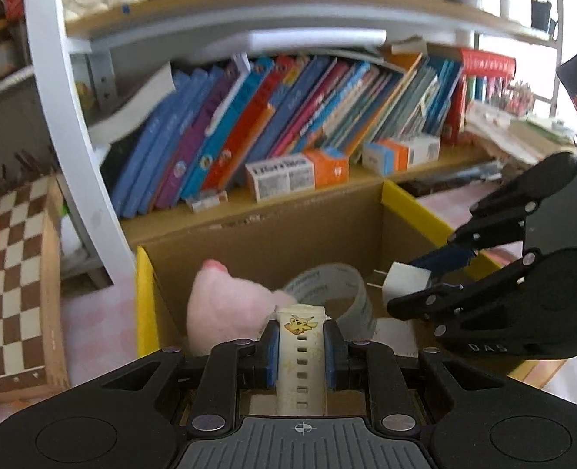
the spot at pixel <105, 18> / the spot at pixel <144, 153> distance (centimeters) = 20
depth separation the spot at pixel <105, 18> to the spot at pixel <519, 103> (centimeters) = 31
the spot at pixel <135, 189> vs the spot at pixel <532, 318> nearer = spot at pixel <532, 318>
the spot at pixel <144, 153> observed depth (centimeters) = 41
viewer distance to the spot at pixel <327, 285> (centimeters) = 30
